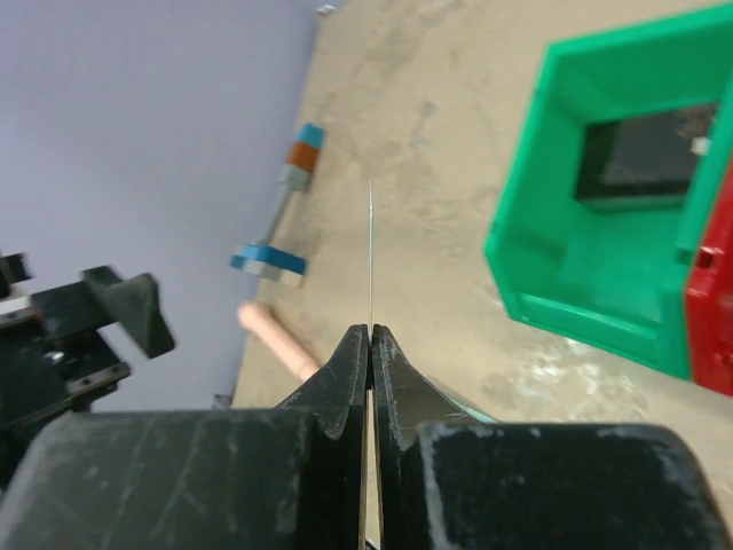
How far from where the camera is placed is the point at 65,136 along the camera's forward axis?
25.19 inches

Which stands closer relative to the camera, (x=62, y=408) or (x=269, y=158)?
(x=62, y=408)

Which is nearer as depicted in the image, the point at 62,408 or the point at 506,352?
the point at 62,408

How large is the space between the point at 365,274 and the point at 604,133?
0.983ft

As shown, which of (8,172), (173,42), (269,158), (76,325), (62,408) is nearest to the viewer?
(62,408)

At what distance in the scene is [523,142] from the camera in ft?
0.931

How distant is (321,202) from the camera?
0.651 meters

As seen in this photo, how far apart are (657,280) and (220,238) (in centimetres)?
67.7

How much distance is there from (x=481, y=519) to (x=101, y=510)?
0.025 metres

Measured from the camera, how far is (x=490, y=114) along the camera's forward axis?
42.1cm

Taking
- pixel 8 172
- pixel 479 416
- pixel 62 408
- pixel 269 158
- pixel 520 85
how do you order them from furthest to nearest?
1. pixel 269 158
2. pixel 8 172
3. pixel 520 85
4. pixel 479 416
5. pixel 62 408

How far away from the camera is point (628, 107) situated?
1.021 ft

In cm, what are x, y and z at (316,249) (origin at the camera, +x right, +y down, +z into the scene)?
(-8.3, -4.6, 63.6)

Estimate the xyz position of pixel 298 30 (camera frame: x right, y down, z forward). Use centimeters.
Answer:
(-14.3, -46.7, 82.9)

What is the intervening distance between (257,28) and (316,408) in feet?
2.851

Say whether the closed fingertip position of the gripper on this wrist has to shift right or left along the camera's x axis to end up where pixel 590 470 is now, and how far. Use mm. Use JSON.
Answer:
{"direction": "right", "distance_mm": 16}

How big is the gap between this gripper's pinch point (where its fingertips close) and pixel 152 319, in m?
0.209

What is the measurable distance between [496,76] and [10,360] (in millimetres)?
451

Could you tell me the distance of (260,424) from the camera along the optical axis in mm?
33

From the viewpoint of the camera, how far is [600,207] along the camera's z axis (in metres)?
0.305

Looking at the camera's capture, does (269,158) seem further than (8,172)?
Yes

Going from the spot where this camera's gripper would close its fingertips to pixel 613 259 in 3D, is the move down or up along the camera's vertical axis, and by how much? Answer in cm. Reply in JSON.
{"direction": "up", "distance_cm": 3.3}

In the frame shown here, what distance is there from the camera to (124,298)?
0.305 metres

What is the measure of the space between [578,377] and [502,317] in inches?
3.08

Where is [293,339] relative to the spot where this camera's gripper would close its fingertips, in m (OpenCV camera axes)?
(-0.109, 0.060, 0.459)

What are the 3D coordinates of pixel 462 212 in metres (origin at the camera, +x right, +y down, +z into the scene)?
(0.082, -0.066, 0.426)

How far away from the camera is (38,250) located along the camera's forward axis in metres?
0.634
